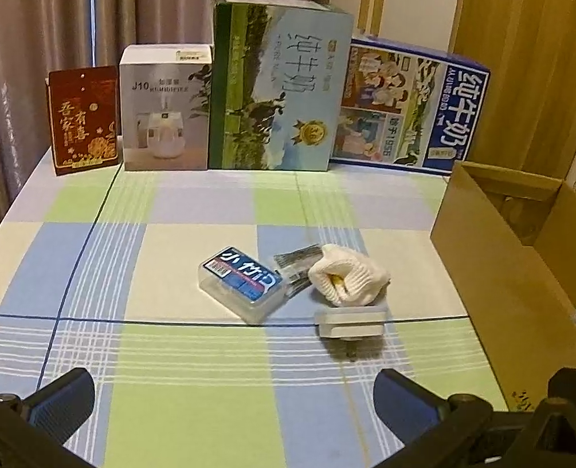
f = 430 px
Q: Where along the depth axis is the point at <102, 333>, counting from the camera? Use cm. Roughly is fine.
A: 39
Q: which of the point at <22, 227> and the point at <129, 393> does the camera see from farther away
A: point at <22, 227>
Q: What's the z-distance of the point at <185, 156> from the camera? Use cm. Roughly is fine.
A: 66
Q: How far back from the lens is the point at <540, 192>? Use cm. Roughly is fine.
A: 57
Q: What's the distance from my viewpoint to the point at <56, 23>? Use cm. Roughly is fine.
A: 120
